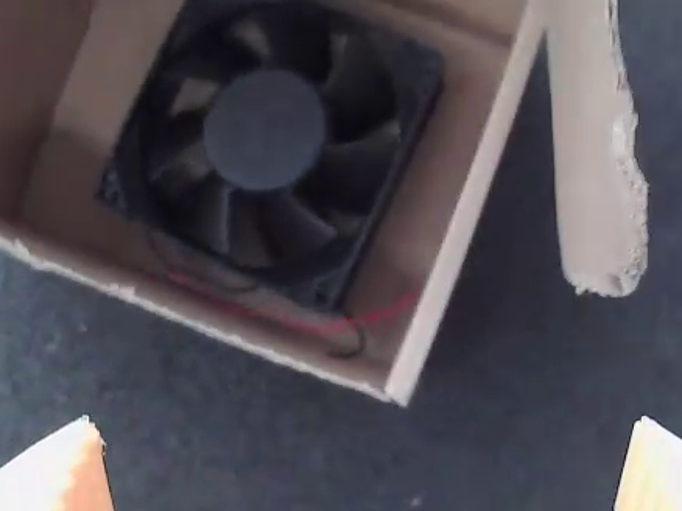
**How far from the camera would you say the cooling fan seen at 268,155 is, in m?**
0.278 meters

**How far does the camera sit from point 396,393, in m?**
0.222 meters

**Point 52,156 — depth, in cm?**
31.8 centimeters

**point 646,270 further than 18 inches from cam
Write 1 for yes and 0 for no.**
0

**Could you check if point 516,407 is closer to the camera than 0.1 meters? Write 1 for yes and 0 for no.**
0

